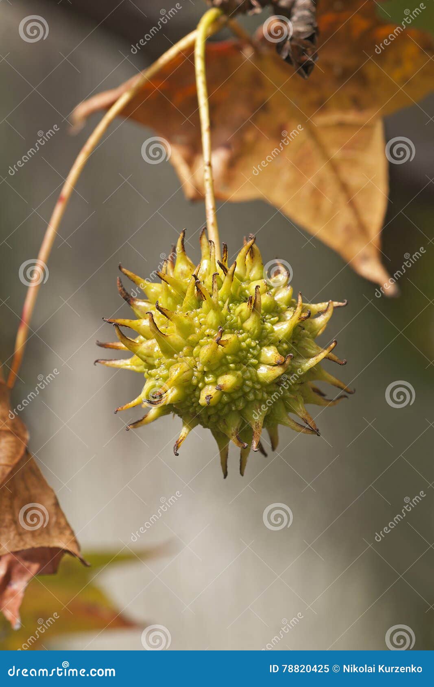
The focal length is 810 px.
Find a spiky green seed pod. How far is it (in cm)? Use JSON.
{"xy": [225, 347], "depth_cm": 11.2}
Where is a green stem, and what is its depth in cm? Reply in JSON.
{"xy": [205, 123], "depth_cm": 12.5}
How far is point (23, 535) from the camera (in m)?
0.128
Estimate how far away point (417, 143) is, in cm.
16.4
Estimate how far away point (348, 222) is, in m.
0.155
